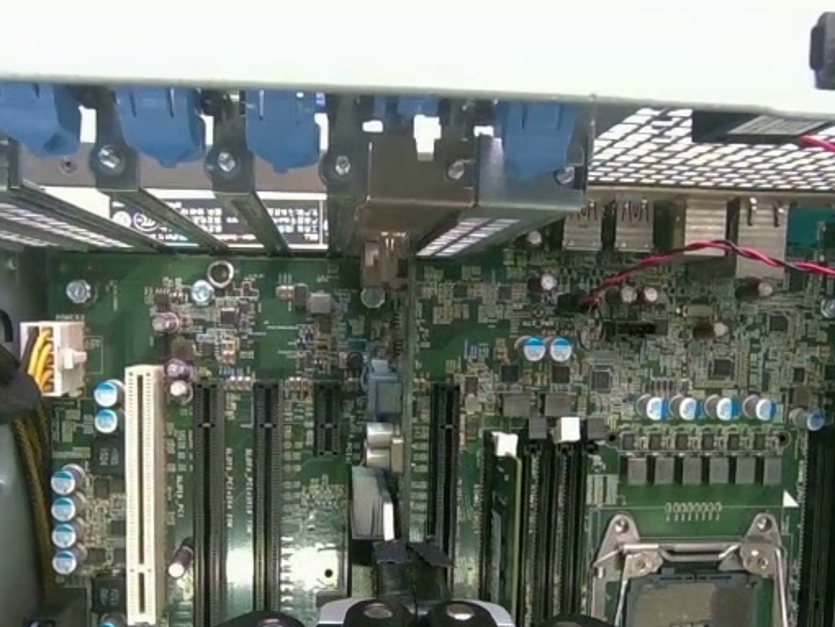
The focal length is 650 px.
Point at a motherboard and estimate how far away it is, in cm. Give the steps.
Pixel: (586, 442)
Edge pixels: (55, 442), (806, 466)
Apparent size = sqrt((806 - 55)^2 + (466 - 442)^2) = 751 px
True size: about 27.2 cm
Depth = focal length * true size / apparent size = 650 * 27.2 / 751 = 23.5 cm
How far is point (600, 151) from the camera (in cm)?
15.5
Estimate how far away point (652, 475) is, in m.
0.232
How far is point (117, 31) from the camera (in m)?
0.071
